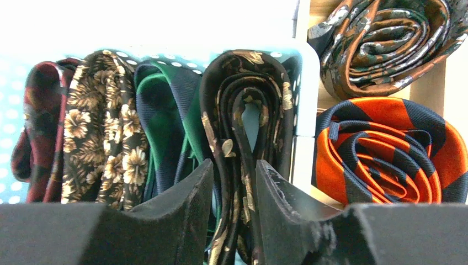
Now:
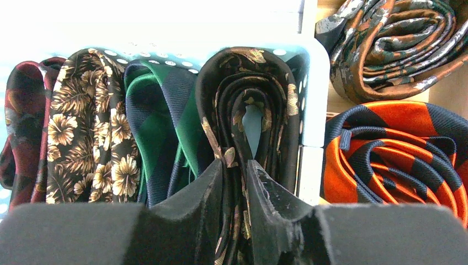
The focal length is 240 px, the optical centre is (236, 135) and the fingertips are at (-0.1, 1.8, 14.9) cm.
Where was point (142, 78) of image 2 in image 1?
[151, 77]
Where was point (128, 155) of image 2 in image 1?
[138, 147]
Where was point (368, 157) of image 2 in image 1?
[354, 146]
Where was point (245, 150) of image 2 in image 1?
[244, 142]
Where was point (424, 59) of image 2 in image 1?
[403, 62]
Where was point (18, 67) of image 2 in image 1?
[37, 67]
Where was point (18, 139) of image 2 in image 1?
[35, 132]
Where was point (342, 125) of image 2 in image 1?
[331, 118]
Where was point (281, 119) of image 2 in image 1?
[277, 115]
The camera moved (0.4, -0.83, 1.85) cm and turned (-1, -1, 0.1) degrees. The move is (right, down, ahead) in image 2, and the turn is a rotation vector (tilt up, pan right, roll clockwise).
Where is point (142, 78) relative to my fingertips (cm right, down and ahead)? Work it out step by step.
Same point in image 1: (151, 77)
Lens distortion: small, but the shift is too small to rely on once the turn is undone
Depth ≈ 17.3 cm
Right of the camera = (x - centre x) × depth / focal length = (142 - 236) × 17.3 / 240 = -6.8 cm
Down from the camera = (y - centre y) × depth / focal length = (78 - 135) × 17.3 / 240 = -4.1 cm
From the fingertips = (right, down, depth) - fingertips = (-6.8, -4.1, 17.3) - (-0.1, 1.8, 14.9) = (-6.7, -5.9, 2.4) cm
Between the fingers? no
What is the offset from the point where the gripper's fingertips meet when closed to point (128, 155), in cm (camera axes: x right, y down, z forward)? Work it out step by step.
Same point in image 1: (138, 147)
Lens distortion: small
Corrected for the turn = (138, 147) rotated by (1, 1, -0.1) degrees = (143, 143)
Parallax in x = 143 - 128 = 15 px
Pixels from centre = 143 - 236 = -93 px
Depth = (focal length × move right - pixels from centre × move ahead) / parallax = (240 × 0.4 - (-93) × 1.85) / 15 = (96 - (-172.05)) / 15 = 268.05 / 15 = 17.9 cm
Right of the camera = (x - centre x) × depth / focal length = (128 - 236) × 17.9 / 240 = -8.1 cm
Down from the camera = (y - centre y) × depth / focal length = (155 - 135) × 17.9 / 240 = 1.5 cm
From the fingertips = (right, down, depth) - fingertips = (-8.1, 1.5, 17.9) - (-0.1, 1.8, 14.9) = (-8.0, -0.3, 3.0) cm
Between the fingers? no
